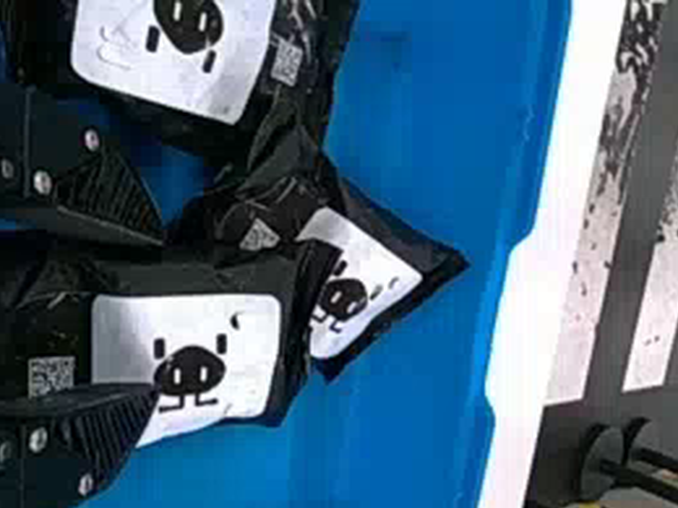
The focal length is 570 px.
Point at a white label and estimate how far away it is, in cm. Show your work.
Location: (170, 50)
Edge pixels: (76, 33), (262, 64)
Size in pixels = sqrt((262 - 76)**2 + (64 - 33)**2) = 189 px
Physical size ~ 6.3 cm
Distance from the camera = focal length * physical size / size in pixels = 570 * 6.3 / 189 = 19.0 cm
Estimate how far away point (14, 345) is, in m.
0.17
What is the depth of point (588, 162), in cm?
41.0
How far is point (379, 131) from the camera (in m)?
0.29
